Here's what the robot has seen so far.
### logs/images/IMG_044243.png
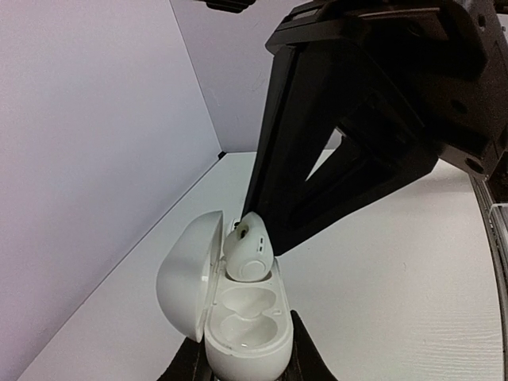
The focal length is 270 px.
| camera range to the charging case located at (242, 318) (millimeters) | 69 |
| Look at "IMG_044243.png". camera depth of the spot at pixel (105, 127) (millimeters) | 553 |
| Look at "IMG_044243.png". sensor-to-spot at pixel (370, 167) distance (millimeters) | 99 |
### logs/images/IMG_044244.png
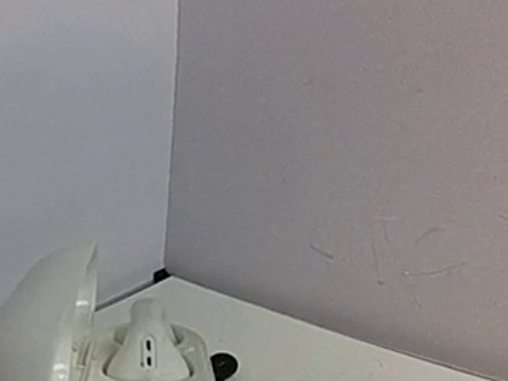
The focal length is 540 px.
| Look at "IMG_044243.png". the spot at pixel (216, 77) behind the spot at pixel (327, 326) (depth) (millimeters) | 480 |
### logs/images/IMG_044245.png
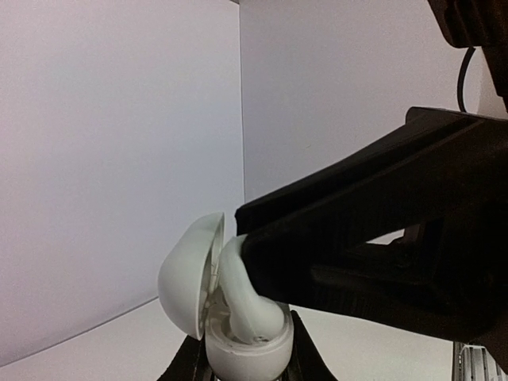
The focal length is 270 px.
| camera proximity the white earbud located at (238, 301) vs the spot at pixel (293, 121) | white earbud located at (238, 301) |
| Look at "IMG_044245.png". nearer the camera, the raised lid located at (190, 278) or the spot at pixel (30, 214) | raised lid located at (190, 278) |
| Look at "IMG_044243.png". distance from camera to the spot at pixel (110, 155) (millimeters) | 567 |
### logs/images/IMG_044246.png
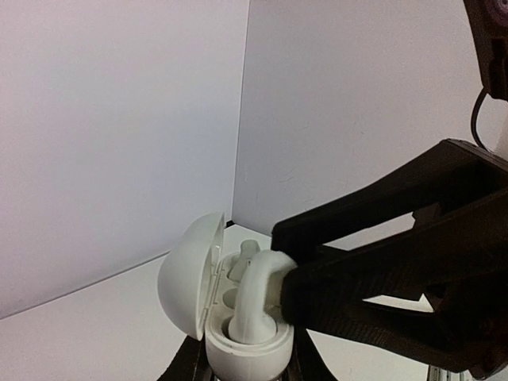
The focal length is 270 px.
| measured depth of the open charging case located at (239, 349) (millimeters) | 57 |
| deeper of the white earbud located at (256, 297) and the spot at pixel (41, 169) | spot at pixel (41, 169) |
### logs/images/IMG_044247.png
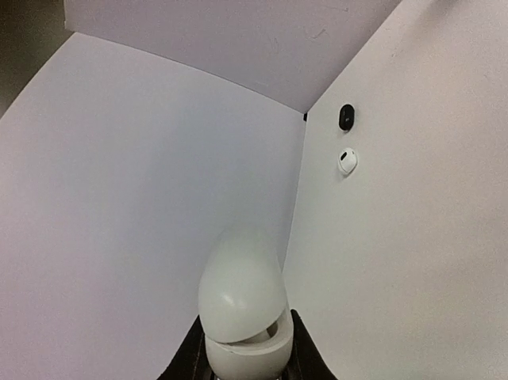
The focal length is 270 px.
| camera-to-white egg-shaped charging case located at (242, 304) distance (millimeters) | 65 |
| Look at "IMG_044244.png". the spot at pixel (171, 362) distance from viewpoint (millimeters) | 88 |
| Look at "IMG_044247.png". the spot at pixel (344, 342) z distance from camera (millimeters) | 331 |
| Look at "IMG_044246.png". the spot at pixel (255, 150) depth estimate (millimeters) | 925 |
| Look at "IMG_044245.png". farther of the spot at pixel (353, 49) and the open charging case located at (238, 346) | spot at pixel (353, 49) |
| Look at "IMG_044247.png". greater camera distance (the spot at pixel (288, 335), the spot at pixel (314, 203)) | spot at pixel (314, 203) |
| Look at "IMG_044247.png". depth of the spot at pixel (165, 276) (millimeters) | 567 |
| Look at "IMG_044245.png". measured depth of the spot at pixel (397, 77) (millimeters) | 619 |
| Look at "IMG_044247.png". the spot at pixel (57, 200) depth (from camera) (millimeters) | 540 |
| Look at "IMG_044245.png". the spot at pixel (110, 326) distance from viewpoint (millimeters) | 518 |
